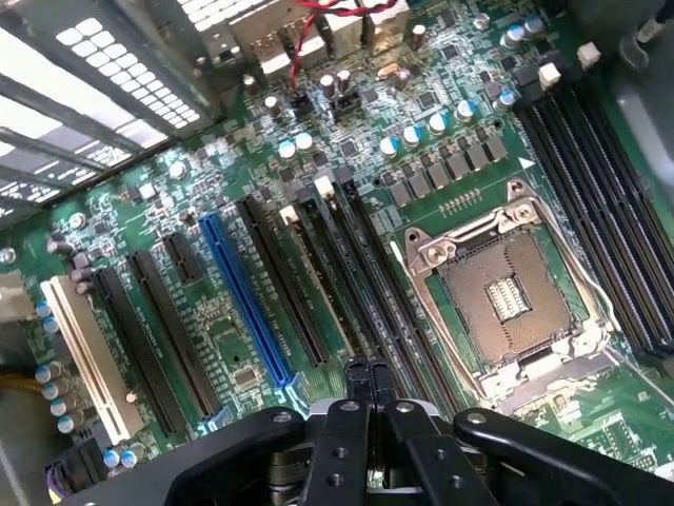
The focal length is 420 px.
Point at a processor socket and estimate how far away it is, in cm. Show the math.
Pixel: (506, 294)
Edge pixels: (473, 220), (551, 373)
Size in the image = √((551 − 473)² + (373 − 220)²) = 172 px
Real size ≈ 8.1 cm
Depth = focal length × real size ÷ size in the image = 420 × 8.1 ÷ 172 = 19.8 cm
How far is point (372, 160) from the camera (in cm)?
20.6
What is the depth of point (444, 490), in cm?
7.2
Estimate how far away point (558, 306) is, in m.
0.20
